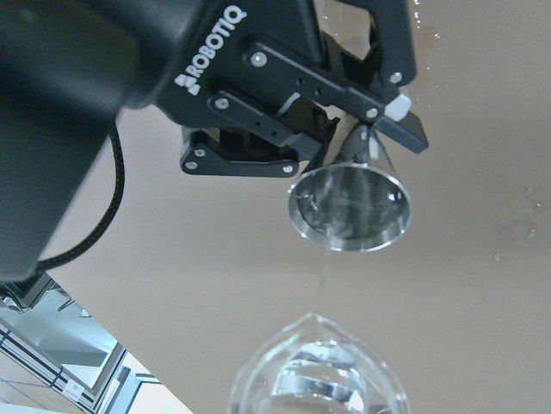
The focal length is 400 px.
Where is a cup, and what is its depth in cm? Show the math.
Pixel: (349, 208)
Endpoints: (311, 162), (403, 233)
Span in pixels = sqrt((403 - 311)^2 + (233 - 162)^2) = 116 px
True span ≈ 4.4 cm
Depth = focal length * true span / span in pixels = 400 * 4.4 / 116 = 15.2 cm
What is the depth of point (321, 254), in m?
0.50
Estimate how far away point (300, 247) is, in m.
0.50
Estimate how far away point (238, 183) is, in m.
0.45
